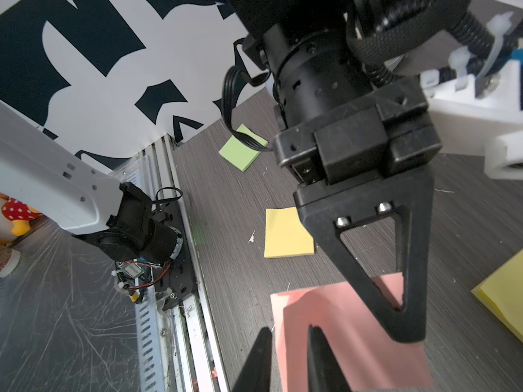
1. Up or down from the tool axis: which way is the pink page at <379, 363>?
Down.
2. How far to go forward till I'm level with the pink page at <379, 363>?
0.3 in.
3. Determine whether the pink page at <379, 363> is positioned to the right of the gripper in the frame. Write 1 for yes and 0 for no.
1
